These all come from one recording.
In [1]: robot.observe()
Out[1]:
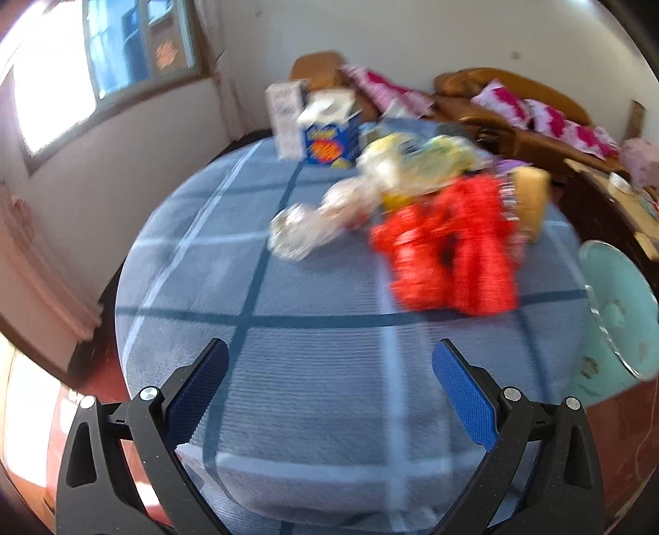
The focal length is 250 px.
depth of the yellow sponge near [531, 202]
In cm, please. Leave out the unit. 16.7
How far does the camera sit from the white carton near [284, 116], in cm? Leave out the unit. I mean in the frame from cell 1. 33.2
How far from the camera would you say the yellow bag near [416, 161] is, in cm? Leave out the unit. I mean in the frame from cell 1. 19.4
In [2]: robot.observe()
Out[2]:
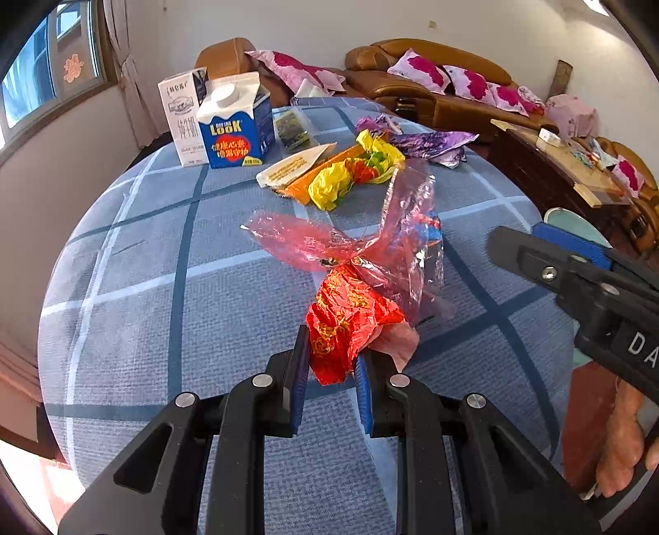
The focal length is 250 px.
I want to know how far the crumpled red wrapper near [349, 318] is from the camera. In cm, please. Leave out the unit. 10.8
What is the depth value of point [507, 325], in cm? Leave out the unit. 13.6
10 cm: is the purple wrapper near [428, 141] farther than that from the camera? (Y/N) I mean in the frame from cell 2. Y
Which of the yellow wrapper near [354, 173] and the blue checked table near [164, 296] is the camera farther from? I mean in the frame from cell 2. yellow wrapper
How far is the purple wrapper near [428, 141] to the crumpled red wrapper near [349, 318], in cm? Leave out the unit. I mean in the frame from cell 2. 24.8
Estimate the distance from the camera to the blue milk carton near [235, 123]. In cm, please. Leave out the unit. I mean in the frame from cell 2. 23.4
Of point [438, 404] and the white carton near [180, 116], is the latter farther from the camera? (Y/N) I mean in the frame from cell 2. Y
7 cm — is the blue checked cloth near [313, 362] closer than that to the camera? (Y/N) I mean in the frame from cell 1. N
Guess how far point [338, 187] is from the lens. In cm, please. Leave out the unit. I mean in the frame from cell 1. 23.2
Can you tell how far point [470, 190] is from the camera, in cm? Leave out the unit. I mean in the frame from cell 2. 23.1
